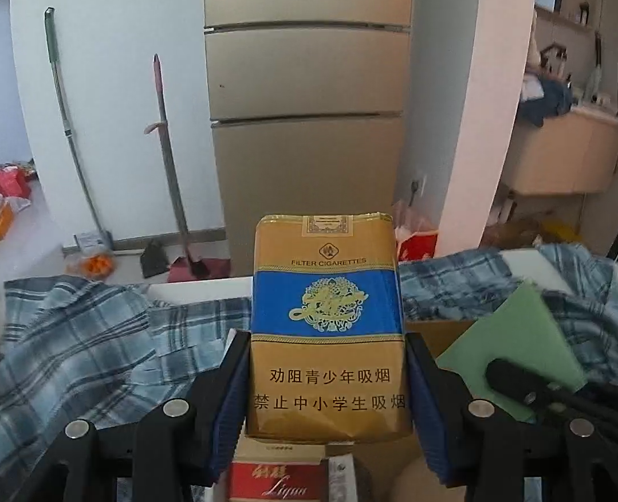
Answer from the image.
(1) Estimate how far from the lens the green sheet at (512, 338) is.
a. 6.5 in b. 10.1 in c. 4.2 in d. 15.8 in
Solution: a
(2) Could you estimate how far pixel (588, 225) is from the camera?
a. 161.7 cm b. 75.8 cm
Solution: a
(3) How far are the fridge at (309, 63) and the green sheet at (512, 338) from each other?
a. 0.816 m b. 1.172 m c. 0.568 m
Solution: a
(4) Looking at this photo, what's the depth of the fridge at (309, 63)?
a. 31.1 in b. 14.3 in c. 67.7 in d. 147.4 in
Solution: a
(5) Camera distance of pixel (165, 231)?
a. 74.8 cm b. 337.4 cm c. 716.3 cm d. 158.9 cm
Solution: d
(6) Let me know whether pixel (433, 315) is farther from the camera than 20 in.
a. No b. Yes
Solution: a
